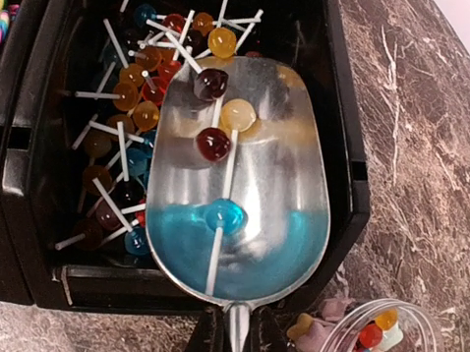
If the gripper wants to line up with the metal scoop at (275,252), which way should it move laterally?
Right
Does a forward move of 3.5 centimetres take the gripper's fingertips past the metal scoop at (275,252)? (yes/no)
Yes
